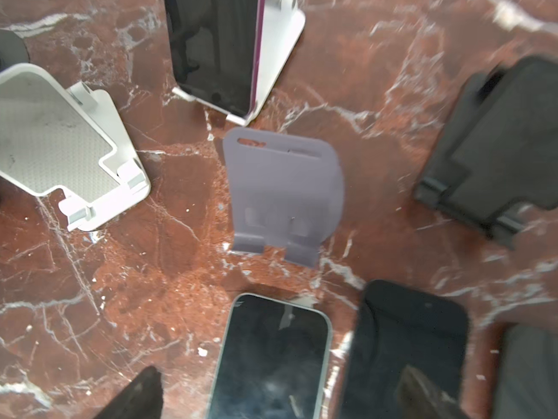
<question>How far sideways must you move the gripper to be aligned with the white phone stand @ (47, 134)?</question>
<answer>left 0.140 m</answer>
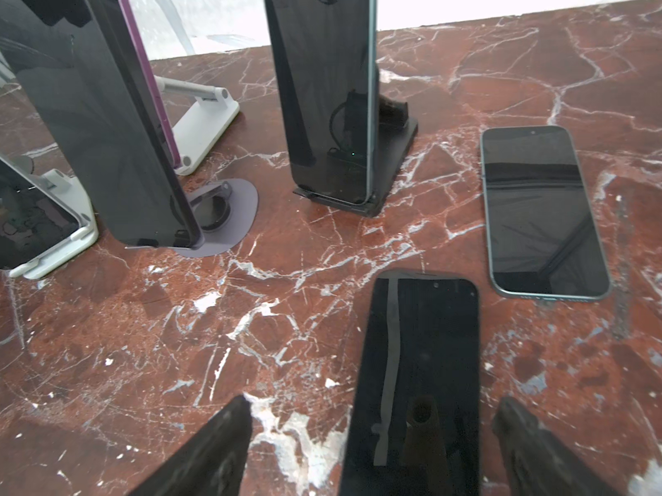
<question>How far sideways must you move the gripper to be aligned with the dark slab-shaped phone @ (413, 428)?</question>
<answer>right 0.026 m</answer>
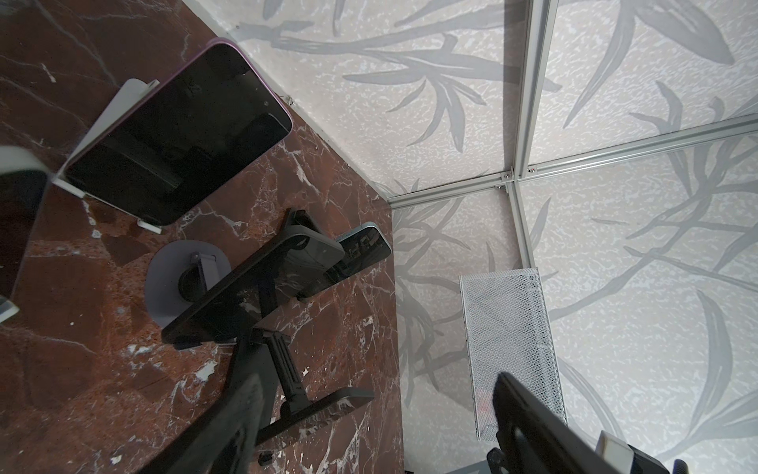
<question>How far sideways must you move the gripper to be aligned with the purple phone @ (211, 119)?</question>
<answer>left 0.114 m</answer>
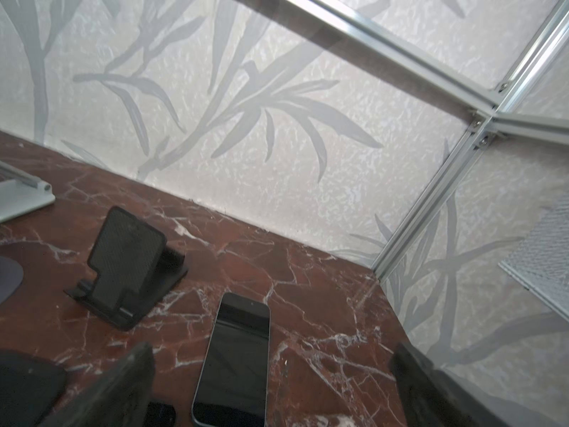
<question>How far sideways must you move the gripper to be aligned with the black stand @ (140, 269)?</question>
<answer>left 0.128 m</answer>
